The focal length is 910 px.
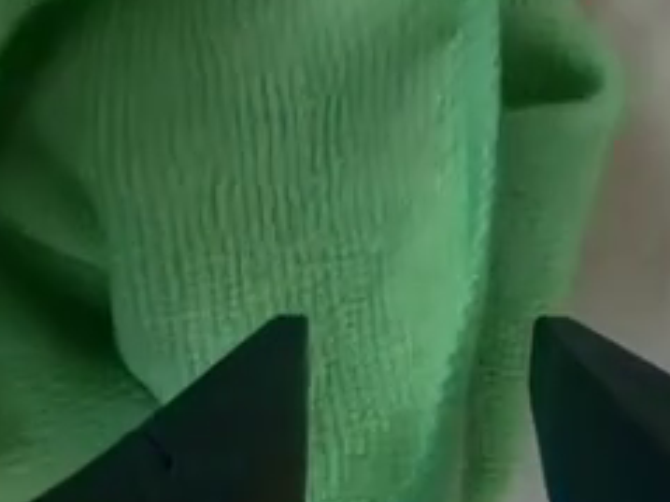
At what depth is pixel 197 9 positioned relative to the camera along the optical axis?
124 mm

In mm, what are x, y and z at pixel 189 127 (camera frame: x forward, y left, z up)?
(125, 20, 17)

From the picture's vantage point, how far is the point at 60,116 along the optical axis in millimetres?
126

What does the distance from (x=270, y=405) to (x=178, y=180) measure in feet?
0.170

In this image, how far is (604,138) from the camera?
14.7cm

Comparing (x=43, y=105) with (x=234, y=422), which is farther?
(x=43, y=105)

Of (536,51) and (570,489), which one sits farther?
(536,51)

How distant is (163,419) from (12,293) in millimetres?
74

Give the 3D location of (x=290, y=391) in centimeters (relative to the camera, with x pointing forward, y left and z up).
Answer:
(8.7, 0.4, -1.3)

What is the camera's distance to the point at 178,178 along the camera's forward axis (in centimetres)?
12.5

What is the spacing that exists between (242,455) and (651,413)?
0.116 feet

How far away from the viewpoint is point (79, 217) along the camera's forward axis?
0.132m

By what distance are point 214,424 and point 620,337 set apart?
11.0 cm

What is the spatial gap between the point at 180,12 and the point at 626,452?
8.2cm

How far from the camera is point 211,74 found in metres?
0.124

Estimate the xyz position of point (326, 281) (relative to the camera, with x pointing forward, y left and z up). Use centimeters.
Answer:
(12.6, 0.1, -0.4)

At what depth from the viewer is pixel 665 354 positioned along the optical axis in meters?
0.166

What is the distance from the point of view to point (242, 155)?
12.5 cm

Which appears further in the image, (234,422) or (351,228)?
(351,228)

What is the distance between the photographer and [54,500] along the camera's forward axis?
0.064m
